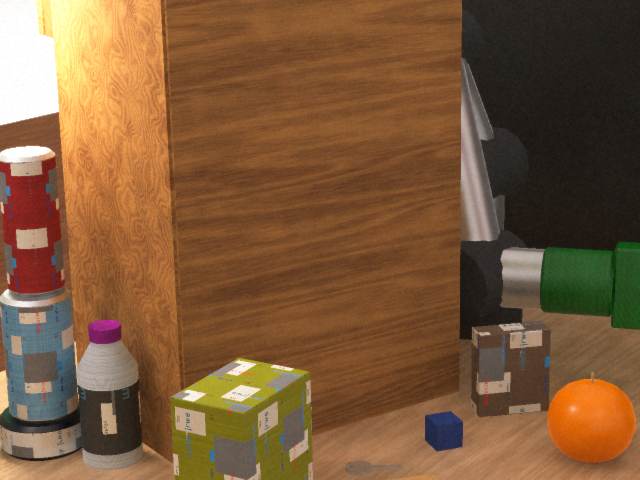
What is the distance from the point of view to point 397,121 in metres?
1.351

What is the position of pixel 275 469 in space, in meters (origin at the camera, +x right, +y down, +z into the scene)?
(-0.035, 0.180, 1.101)

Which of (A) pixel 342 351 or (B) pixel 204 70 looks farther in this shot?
(A) pixel 342 351

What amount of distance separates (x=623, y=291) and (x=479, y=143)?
0.237 m

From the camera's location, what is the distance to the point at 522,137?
75.46 inches

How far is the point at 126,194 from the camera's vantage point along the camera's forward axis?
1.301m

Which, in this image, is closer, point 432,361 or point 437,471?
point 437,471

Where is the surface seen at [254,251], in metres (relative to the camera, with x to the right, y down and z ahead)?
(-0.060, 0.011, 1.288)

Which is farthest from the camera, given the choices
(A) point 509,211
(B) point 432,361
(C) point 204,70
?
(A) point 509,211

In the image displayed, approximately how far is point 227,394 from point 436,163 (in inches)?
16.03

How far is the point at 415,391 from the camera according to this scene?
1.441m

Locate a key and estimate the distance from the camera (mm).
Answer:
[367, 467], 1295 mm

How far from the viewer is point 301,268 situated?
1.323m

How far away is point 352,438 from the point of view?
1.367 metres

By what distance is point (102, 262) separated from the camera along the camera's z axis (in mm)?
1372

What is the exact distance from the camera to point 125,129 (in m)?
1.279

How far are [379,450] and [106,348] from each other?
27.7cm

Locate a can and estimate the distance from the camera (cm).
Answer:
(31,221), 128.4 cm

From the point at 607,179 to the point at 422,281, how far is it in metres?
0.538
